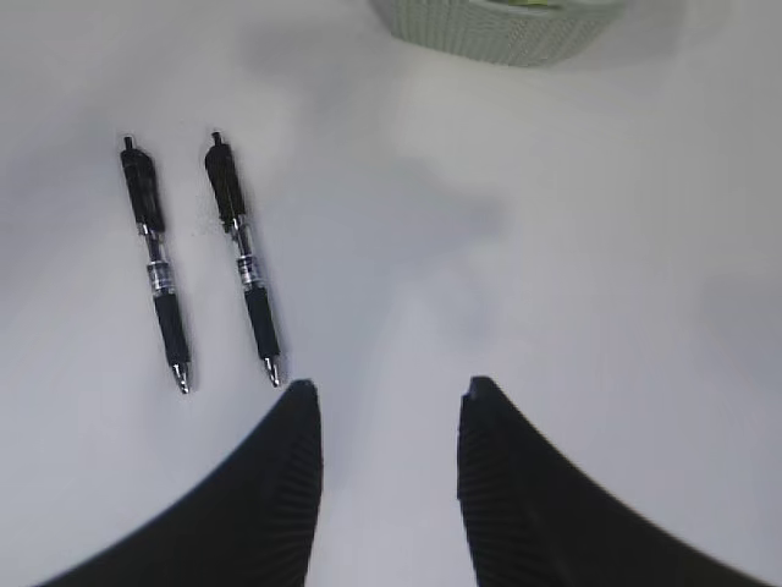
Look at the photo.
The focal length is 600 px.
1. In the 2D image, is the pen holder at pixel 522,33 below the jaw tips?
no
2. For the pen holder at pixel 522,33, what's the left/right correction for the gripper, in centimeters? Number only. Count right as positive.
7.3
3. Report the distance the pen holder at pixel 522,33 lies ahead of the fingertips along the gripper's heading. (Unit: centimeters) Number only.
22.8
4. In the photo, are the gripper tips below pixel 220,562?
no
